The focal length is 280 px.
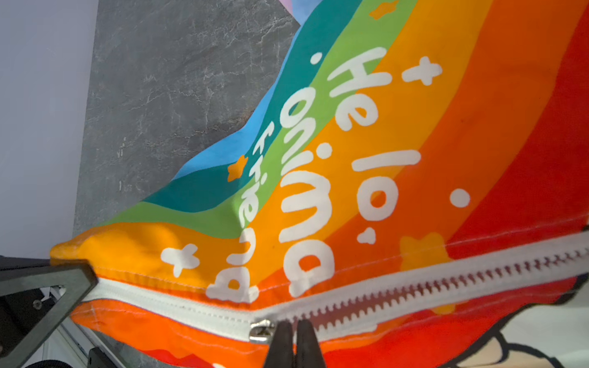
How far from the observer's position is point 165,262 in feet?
0.531

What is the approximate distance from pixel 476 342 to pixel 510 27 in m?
0.141

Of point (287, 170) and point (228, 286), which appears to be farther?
point (287, 170)

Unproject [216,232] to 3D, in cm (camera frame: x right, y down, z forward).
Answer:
(-4.6, 2.7, 16.5)

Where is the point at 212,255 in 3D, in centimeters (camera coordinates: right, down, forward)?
(-4.5, 3.6, 15.3)

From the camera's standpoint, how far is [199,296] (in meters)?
0.139

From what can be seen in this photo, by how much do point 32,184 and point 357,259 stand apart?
0.654 metres

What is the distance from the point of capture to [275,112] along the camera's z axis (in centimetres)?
19.7

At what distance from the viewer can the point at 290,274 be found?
0.123 m

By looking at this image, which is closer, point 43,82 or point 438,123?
point 438,123

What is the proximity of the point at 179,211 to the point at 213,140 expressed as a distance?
0.143 meters

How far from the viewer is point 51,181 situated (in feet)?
1.769

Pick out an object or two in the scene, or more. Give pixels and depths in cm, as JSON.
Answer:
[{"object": "white zipper", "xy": [407, 284], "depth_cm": 11.1}]

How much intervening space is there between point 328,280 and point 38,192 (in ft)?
2.126

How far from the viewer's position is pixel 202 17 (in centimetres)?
33.6

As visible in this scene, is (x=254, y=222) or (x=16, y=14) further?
(x=16, y=14)

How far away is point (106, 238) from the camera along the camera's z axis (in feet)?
0.593

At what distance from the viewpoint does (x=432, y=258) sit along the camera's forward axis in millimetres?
114
